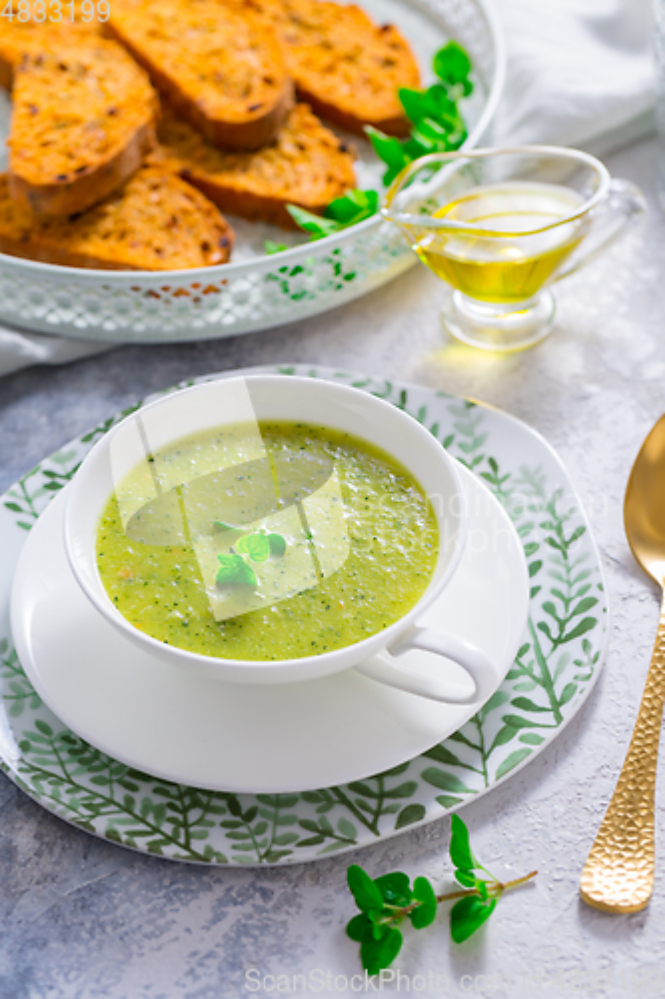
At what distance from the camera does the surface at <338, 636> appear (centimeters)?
44.4 cm
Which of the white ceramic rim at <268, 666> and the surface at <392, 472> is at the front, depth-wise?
The white ceramic rim at <268, 666>
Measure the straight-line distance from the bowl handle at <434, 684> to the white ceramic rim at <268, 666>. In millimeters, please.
53 mm
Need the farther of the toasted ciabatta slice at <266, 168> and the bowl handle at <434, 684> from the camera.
The toasted ciabatta slice
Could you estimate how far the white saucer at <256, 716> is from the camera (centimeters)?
44.7 cm
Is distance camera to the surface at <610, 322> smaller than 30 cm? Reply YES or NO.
NO
